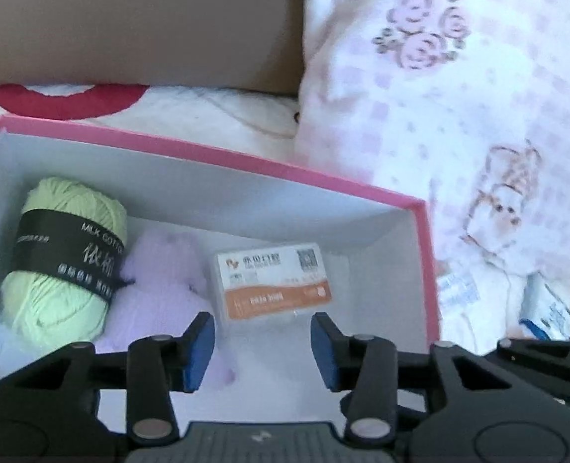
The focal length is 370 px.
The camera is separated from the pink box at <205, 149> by 8.1 inches.
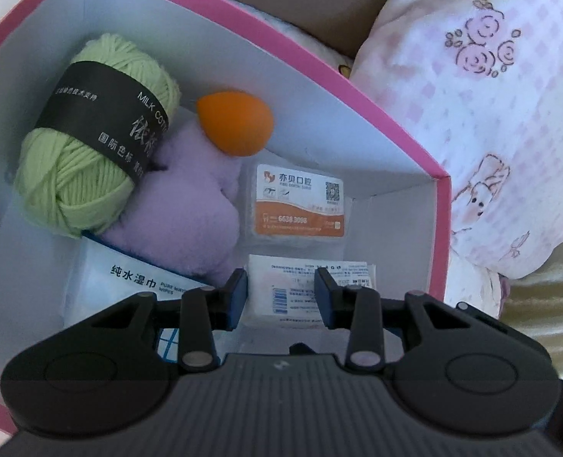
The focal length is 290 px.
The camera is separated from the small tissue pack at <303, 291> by 6.0 inches.
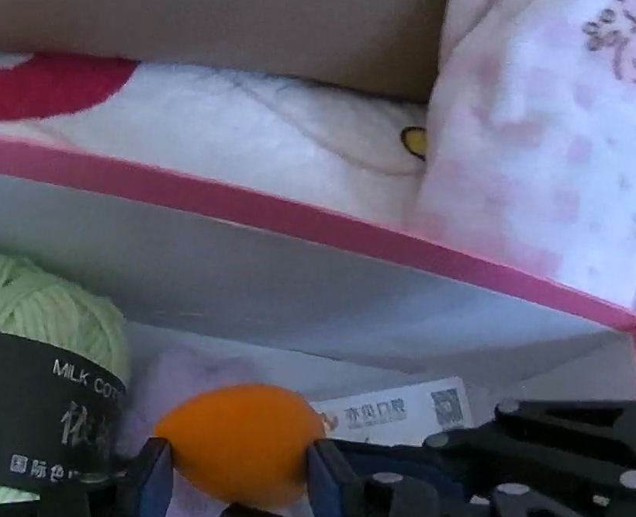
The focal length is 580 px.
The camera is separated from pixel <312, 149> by 11.7 inches.
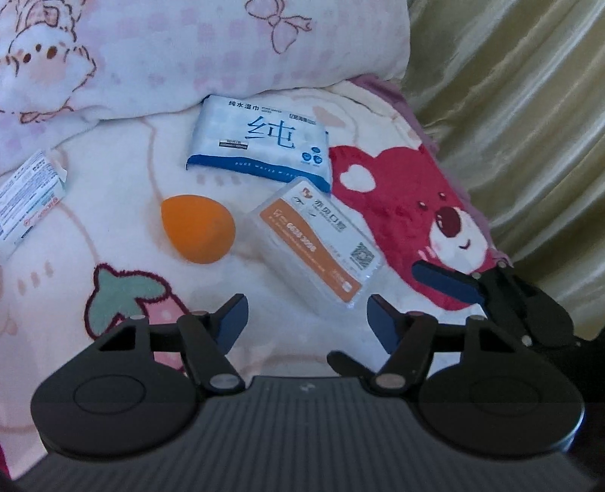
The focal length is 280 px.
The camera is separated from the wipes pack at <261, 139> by 8.3 inches.
